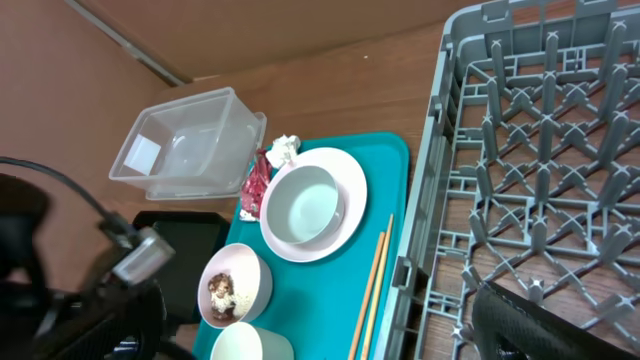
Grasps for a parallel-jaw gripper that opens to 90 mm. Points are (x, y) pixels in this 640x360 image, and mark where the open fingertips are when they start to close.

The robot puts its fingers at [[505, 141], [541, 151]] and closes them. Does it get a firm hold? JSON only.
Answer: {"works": false, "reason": "misses"}

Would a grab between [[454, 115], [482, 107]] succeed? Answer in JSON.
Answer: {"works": false, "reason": "misses"}

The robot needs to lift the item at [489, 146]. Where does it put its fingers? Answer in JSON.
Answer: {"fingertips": [[474, 143], [505, 136]]}

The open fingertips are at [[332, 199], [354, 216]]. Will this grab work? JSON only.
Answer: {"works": true}

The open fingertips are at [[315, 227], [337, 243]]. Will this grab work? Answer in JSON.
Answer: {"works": true}

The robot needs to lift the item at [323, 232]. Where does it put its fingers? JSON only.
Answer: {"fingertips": [[327, 216], [346, 233]]}

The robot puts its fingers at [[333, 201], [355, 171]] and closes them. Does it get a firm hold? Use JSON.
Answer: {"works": false, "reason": "off_balance"}

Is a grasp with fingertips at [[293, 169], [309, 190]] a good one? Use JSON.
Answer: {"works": true}

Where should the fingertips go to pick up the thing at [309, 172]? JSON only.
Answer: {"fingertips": [[311, 190], [332, 162]]}

